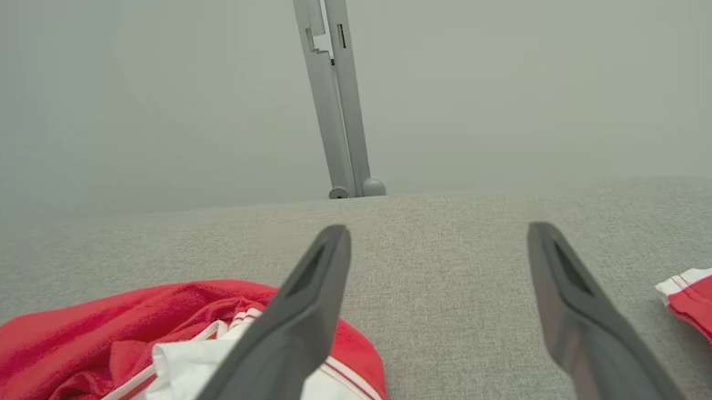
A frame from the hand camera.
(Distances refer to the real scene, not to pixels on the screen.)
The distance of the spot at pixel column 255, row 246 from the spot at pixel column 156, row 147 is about 47.7 centimetres.
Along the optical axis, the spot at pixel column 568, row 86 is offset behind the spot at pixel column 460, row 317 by 37.5 centimetres.
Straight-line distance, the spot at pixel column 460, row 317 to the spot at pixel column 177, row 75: 62.3 centimetres.
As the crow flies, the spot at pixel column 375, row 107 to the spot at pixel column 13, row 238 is 48.4 centimetres.
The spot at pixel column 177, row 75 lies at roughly 73.7 centimetres from the camera.
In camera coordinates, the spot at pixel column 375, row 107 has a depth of 73.5 centimetres.
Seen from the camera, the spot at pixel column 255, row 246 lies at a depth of 40.9 centimetres.
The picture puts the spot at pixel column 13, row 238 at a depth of 50.8 centimetres.
